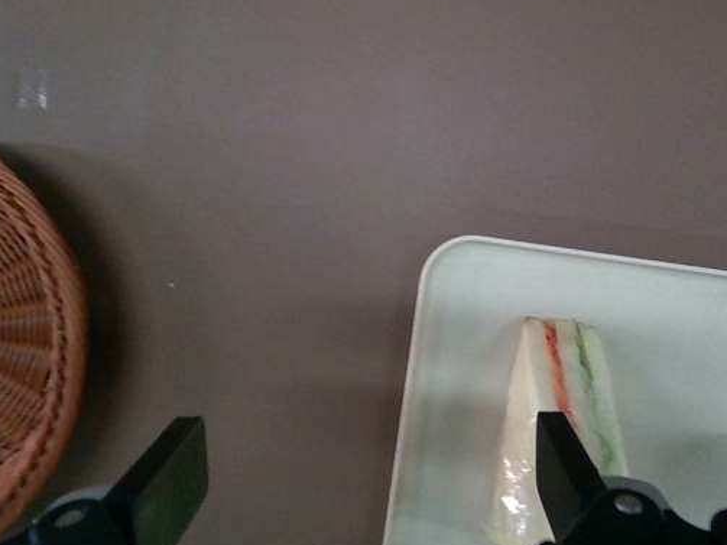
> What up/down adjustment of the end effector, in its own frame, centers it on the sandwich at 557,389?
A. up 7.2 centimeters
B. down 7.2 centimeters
B
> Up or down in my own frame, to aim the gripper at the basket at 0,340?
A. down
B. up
A
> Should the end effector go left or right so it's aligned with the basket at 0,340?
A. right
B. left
B
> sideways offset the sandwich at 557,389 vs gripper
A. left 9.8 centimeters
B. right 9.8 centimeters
B
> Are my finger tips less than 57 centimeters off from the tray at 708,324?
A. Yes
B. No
A
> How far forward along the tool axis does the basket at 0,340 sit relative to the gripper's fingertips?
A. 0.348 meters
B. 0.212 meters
B
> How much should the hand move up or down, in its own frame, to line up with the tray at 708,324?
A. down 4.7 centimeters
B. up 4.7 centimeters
A
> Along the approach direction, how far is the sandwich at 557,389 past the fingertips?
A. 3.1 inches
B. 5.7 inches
B
